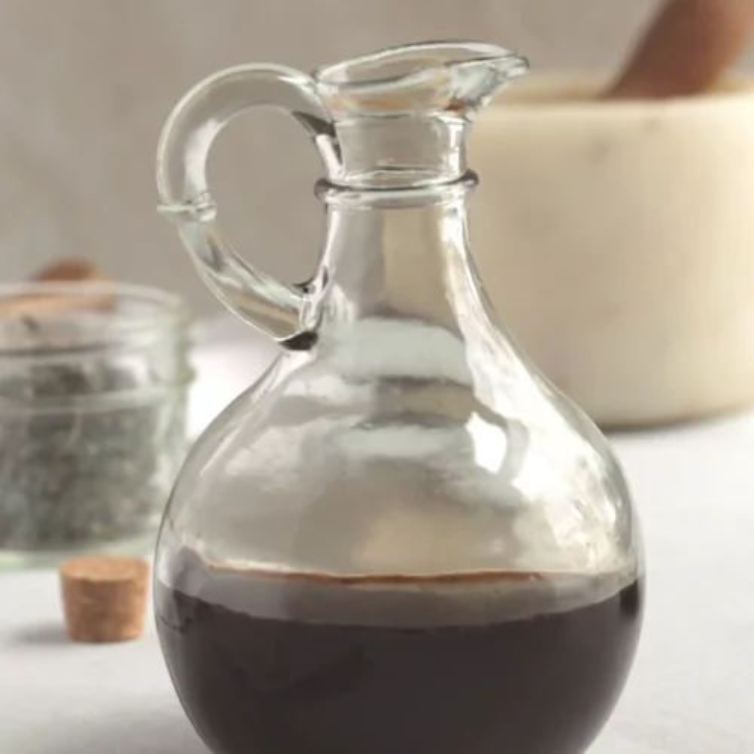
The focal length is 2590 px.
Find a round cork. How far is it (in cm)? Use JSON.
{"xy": [104, 597], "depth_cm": 64.8}
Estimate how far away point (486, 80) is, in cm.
52.7
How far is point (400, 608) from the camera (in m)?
0.508
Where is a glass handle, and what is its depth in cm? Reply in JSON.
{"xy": [196, 195], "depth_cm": 55.5}
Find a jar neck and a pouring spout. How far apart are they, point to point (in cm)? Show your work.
Jar neck: pixel (397, 260), depth ≈ 53.8 cm
Pouring spout: pixel (410, 110), depth ≈ 52.4 cm
Offset across the image ≈ 3.0 cm
Depth offset = 53.8 - 52.4 = 1.4 cm
Total distance = sqrt(offset across the image^2 + depth offset^2) = sqrt(3.0^2 + 1.4^2) = 3.3 cm
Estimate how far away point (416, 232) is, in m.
0.538
